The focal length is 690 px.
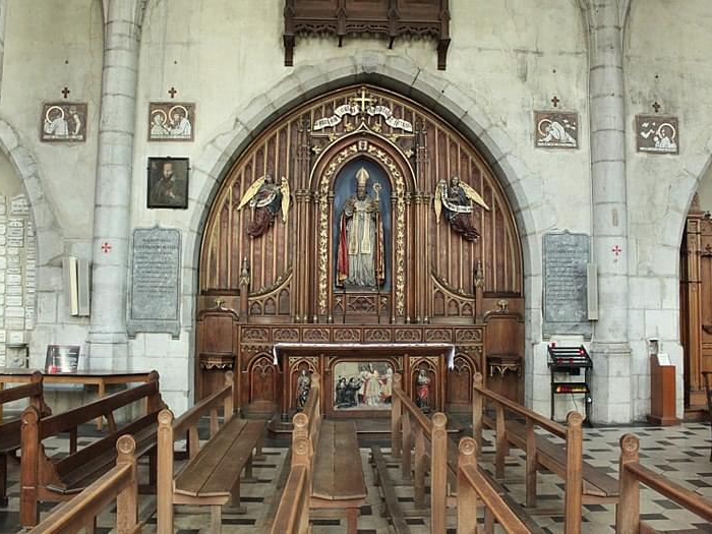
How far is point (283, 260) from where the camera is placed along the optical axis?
943 cm

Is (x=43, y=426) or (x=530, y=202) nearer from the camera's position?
(x=43, y=426)

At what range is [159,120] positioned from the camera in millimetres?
8943

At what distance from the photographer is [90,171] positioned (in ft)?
28.9

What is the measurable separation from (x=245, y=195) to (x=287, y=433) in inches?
135

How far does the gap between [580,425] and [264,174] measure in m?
6.40

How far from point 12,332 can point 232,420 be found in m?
5.01

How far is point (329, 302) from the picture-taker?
939 centimetres

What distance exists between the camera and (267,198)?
9.26m

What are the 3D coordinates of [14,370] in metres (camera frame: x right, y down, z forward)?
(-3.75, 1.14, 7.64)

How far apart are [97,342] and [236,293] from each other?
1.88 meters

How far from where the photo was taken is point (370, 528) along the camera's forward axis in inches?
182

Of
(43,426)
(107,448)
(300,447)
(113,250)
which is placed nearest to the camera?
(300,447)

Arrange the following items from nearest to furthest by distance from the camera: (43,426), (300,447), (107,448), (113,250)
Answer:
(300,447), (43,426), (107,448), (113,250)

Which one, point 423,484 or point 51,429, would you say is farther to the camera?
point 423,484

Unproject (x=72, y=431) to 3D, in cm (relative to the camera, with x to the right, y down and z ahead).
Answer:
(-243, 141, 597)

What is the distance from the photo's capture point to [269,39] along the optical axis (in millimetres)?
9181

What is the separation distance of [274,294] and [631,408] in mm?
4817

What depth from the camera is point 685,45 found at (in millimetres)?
9363

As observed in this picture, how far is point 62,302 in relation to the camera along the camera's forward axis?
8670 mm

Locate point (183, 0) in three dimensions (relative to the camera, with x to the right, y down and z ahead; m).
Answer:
(-2.27, -3.51, 9.16)

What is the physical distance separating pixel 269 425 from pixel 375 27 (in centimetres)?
518

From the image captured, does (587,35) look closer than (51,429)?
No
